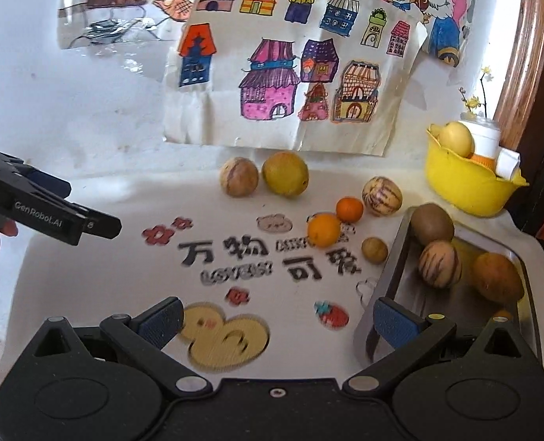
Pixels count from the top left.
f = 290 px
From the lens, the kiwi at (x=432, y=223) is about 31.0 cm away.
Seen from the camera, the striped melon at (x=440, y=265) lies at a depth of 25.4 cm.
Along the camera's viewing axis, point (x=113, y=70) is 27.6 cm out.
From where the picture was taken, point (x=473, y=213) is about 40.6 cm away.
